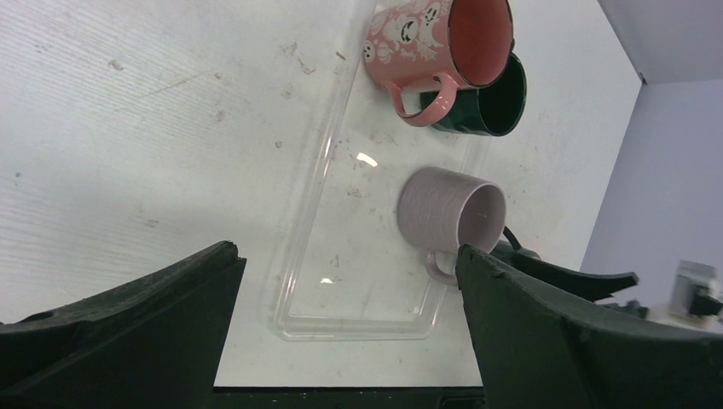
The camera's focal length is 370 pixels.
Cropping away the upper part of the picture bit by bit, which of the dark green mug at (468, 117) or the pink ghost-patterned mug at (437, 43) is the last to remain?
the dark green mug

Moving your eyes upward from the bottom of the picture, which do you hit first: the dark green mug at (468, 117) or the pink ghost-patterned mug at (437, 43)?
the dark green mug

